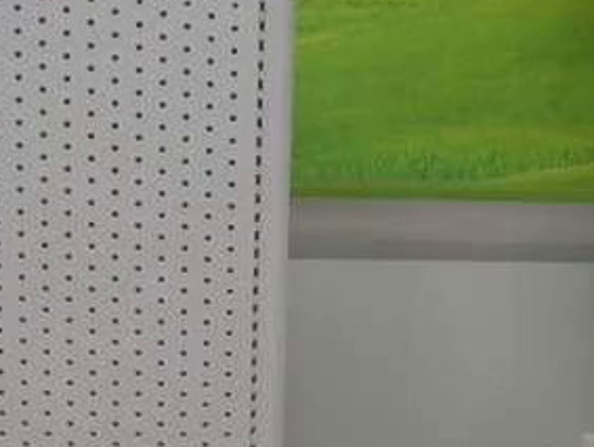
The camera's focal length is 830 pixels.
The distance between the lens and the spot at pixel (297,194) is 115.7 cm.
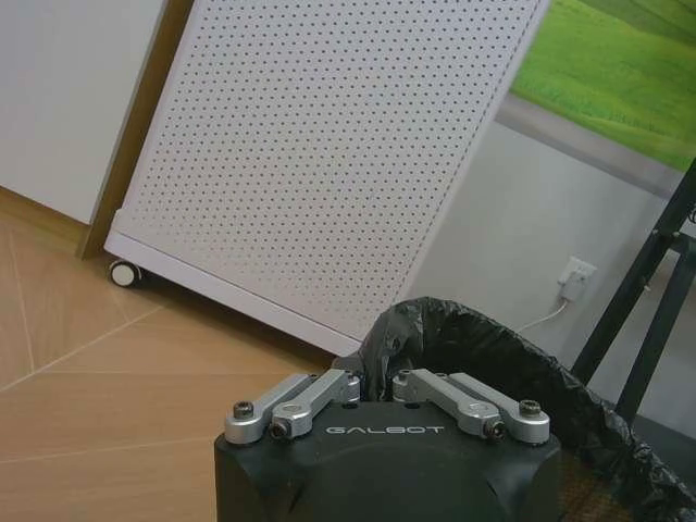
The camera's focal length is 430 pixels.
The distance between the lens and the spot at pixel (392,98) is 73.3 cm.
